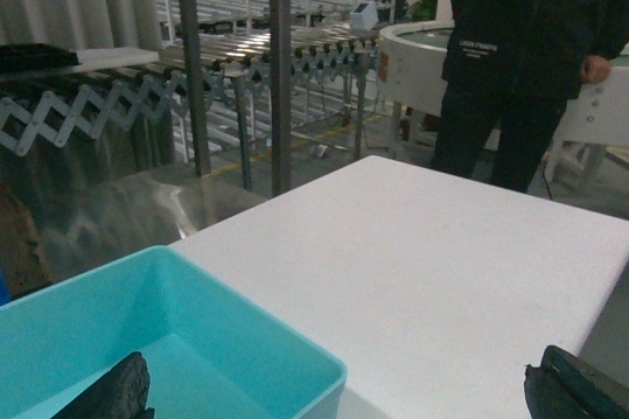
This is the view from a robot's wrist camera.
sideways offset of the blue box located at (x=211, y=370) from fingertips (millimeters; count right as positive): -95
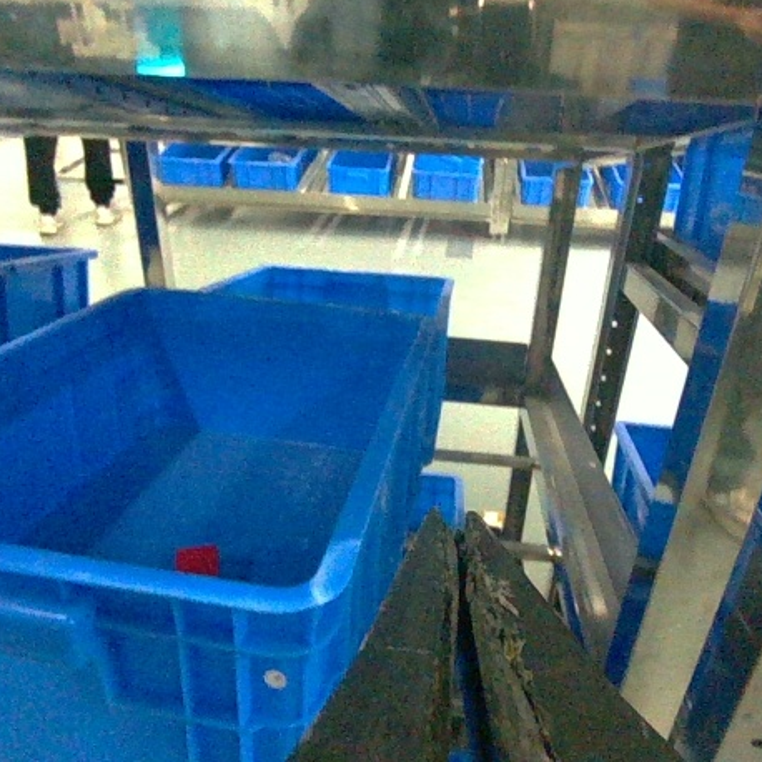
sideways offset of the small red block located at (x=198, y=558) from fingertips (millimeters; use signs: + is right): -157
